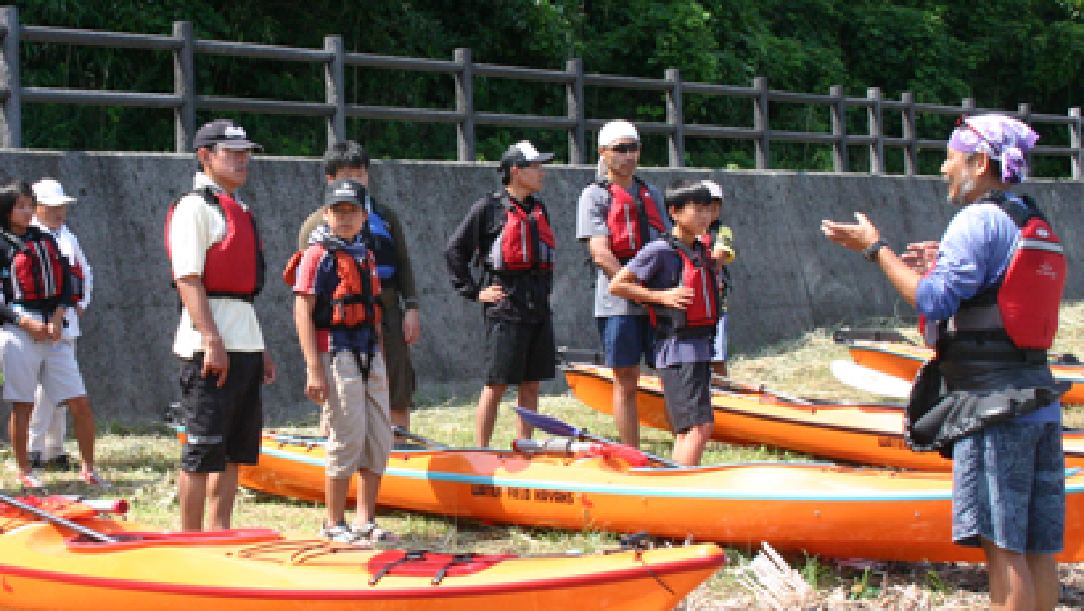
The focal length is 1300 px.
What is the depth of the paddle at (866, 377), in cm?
572.9
